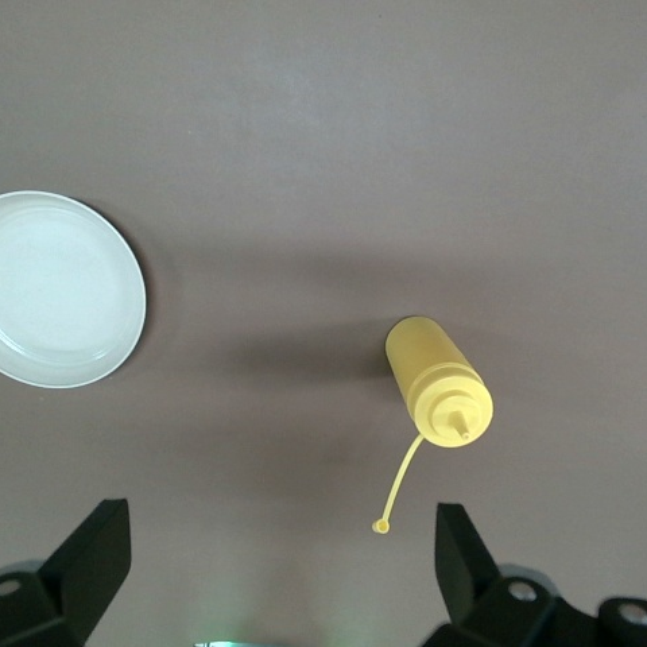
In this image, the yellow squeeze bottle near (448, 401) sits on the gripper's right.
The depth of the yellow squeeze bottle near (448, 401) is 0.392 m.
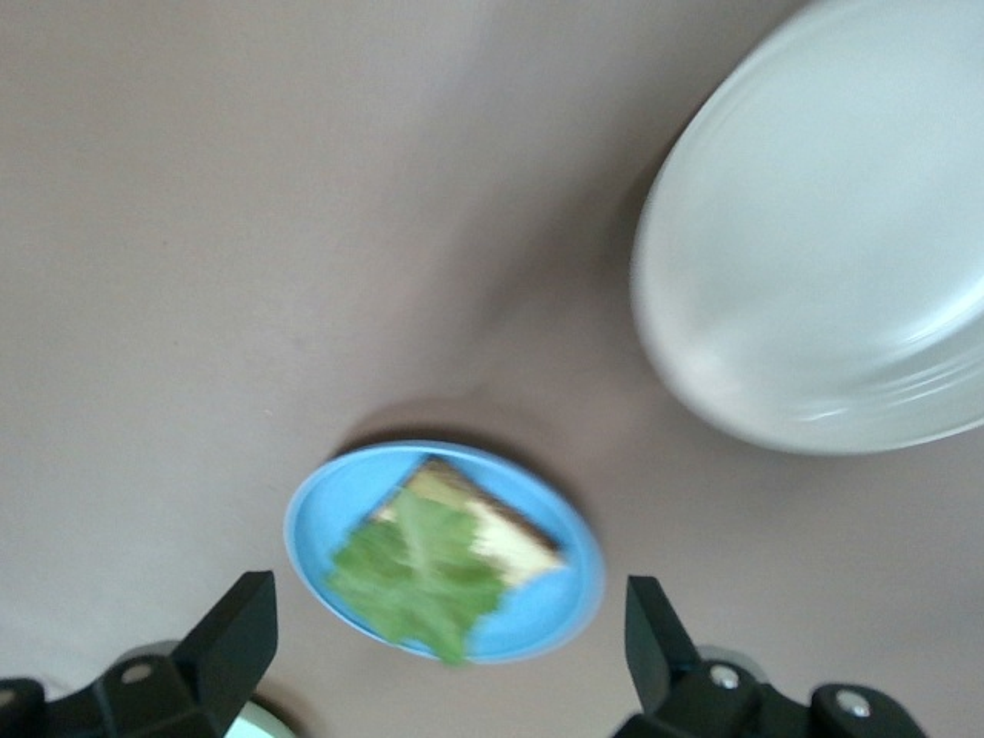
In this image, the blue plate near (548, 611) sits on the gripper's right.
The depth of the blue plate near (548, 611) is 0.404 m.
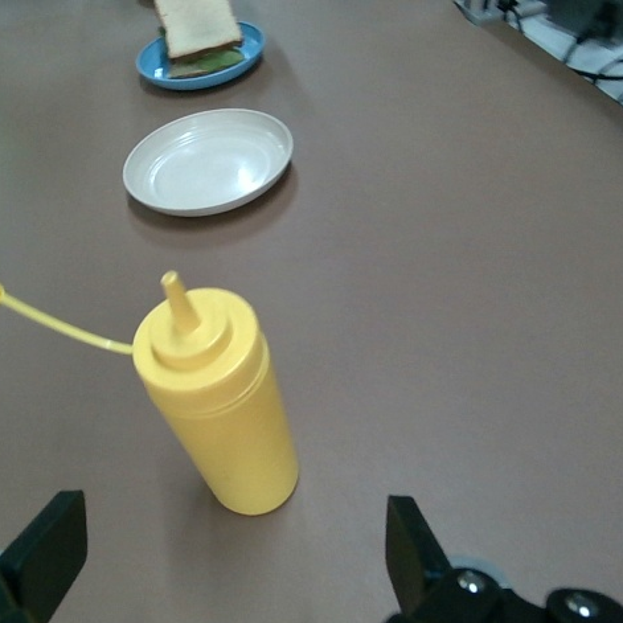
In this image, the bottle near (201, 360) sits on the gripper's left.
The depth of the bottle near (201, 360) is 0.225 m.
